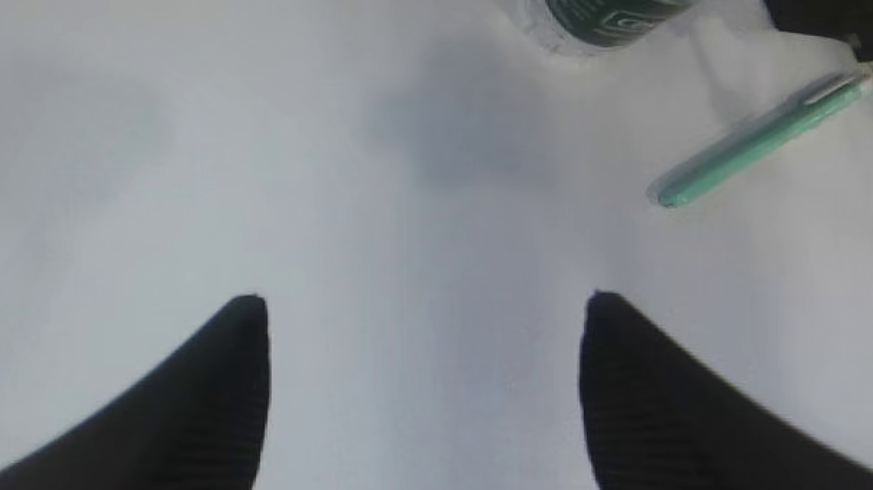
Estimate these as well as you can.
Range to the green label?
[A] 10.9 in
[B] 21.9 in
[A] 10.9 in

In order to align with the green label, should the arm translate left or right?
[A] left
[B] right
[B] right

